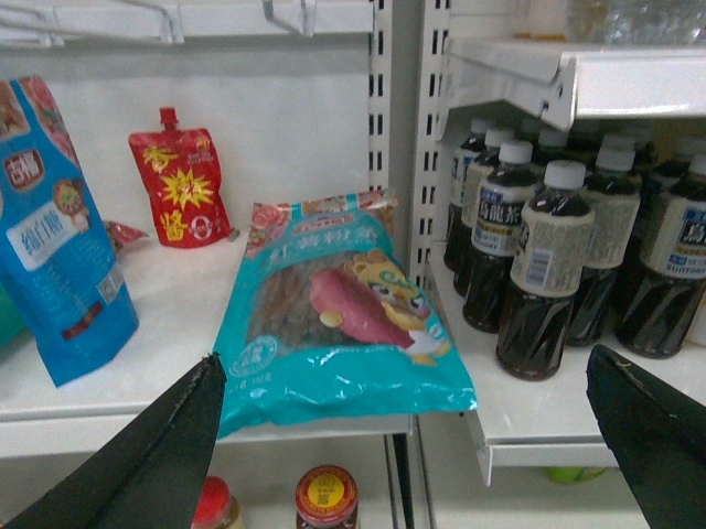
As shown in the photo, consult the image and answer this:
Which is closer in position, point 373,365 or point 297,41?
point 373,365

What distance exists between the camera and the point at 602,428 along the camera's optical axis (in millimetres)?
95

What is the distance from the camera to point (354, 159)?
2.009 ft

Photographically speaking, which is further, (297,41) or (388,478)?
(388,478)

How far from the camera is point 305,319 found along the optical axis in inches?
14.71

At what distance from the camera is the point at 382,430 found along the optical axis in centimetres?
34.7

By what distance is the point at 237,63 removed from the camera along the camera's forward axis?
0.537 metres

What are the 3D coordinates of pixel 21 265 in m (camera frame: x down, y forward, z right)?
(-0.006, 0.311, -0.241)

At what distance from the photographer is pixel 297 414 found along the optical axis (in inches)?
12.59

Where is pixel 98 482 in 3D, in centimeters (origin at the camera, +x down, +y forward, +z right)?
(3.0, 6.4, -3.8)

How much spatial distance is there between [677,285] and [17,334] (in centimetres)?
61.8

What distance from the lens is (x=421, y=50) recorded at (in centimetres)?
55.1

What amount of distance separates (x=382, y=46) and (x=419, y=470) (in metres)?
0.594

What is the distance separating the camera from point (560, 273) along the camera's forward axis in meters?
0.379

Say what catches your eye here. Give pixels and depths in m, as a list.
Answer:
- teal snack bag [337, 321]: 0.366 m

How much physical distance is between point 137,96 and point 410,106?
0.351m

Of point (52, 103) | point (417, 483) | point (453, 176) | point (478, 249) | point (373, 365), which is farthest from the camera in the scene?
point (417, 483)

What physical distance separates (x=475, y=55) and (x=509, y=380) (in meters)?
0.310
